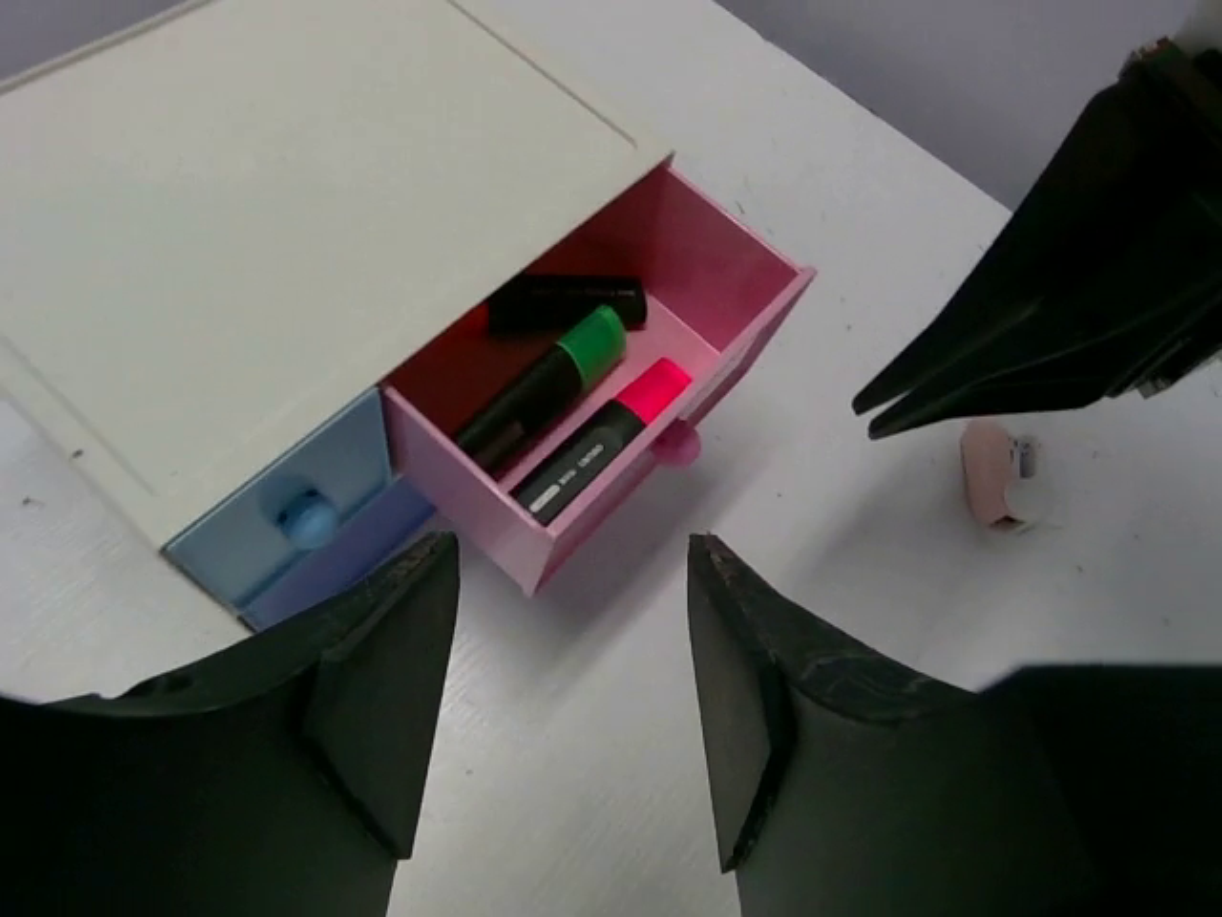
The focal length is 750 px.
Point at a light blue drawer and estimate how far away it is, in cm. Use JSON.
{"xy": [294, 507], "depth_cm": 24.0}
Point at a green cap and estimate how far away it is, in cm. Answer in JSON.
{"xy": [596, 344], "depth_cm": 31.1}
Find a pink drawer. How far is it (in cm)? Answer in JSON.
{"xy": [722, 287], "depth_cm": 32.0}
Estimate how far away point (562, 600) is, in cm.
37.4
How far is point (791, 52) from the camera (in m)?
0.635
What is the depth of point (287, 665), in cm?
8.1
